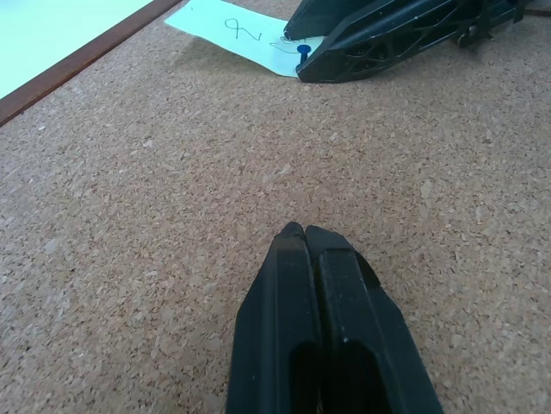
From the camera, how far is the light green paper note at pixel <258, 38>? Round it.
0.18 metres.
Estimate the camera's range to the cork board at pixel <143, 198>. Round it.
0.12 metres.
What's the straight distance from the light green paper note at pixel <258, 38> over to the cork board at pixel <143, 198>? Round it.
0.11 metres.
